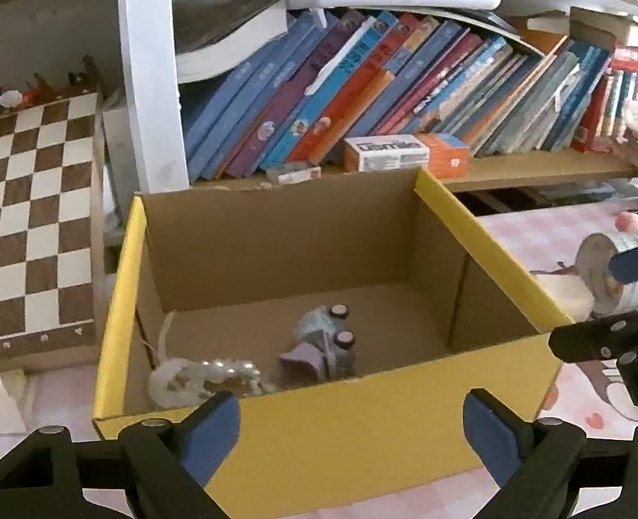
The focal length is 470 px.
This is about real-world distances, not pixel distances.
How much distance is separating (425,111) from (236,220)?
1.047 ft

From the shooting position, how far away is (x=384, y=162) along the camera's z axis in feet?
1.728

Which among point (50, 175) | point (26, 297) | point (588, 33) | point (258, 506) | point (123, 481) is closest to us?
point (123, 481)

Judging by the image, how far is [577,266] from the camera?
431mm

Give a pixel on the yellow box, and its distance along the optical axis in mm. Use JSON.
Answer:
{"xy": [351, 435], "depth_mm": 217}

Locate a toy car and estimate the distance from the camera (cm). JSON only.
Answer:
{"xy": [320, 343], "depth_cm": 32.9}

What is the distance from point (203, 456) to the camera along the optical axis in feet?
0.344

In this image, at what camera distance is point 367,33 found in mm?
494

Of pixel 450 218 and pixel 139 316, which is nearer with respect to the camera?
pixel 139 316

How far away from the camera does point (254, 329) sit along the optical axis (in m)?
0.395

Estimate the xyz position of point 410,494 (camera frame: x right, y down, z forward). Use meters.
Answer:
(0.056, 0.147, 0.265)

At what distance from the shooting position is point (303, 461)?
0.724 ft

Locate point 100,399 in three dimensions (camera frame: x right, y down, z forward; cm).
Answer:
(-9.5, 5.9, 18.2)

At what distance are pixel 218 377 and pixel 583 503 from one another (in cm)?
26.7

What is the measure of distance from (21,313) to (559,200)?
30.53 inches

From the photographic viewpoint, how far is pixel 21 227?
0.352m

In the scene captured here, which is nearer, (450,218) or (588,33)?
(450,218)

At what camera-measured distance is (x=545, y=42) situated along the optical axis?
564 mm

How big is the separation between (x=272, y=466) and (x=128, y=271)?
14.3 cm
